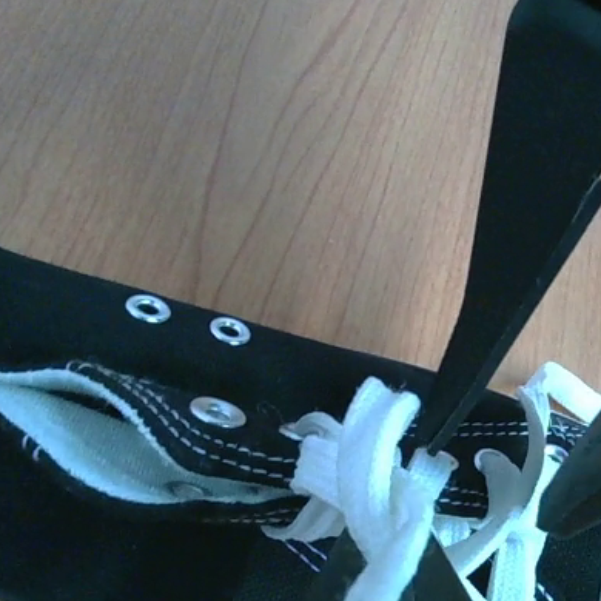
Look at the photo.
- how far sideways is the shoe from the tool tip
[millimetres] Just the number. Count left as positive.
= +45
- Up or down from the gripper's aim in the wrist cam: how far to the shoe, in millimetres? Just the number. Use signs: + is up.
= +14
